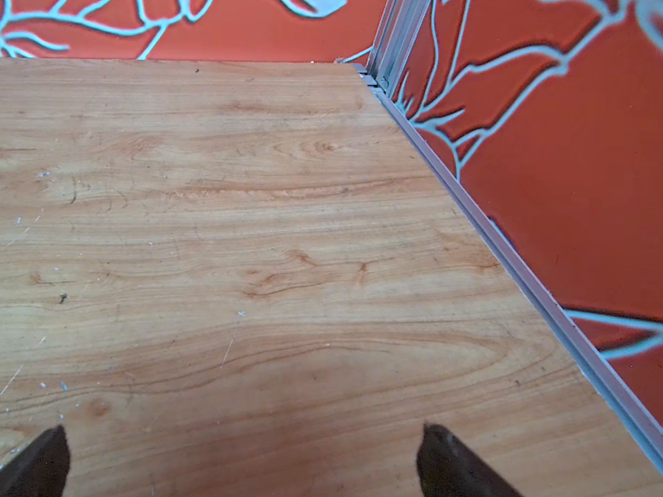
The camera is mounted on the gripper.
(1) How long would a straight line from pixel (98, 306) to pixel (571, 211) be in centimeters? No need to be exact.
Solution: 34 cm
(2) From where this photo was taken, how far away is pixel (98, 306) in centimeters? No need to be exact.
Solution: 18 cm
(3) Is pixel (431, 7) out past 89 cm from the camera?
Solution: No
